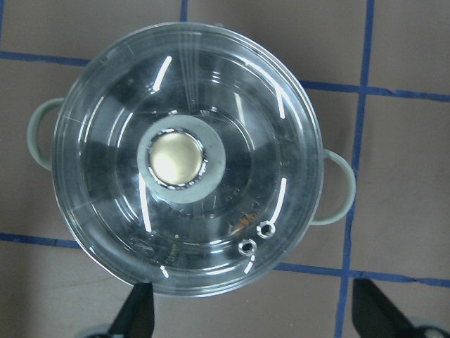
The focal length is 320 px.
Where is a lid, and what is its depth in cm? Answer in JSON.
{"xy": [232, 127], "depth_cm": 34.8}
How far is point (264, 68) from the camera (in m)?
0.299
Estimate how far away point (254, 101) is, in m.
0.325
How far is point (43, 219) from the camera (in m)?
0.430
